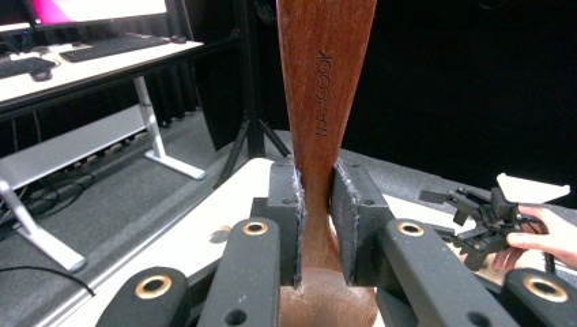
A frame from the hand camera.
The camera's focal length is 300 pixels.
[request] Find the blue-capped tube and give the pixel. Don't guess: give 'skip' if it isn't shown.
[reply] skip
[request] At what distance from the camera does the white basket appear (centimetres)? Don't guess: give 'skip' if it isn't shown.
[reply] skip
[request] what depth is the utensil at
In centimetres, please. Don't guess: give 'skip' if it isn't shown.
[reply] 7.8 cm
